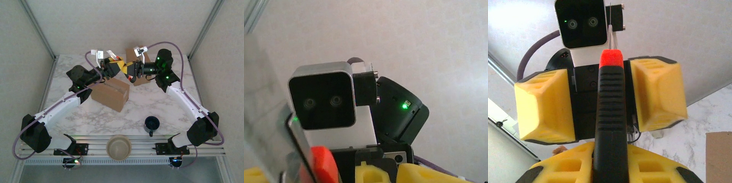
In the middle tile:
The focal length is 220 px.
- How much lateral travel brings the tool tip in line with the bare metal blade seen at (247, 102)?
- 22 millimeters left, more or less.
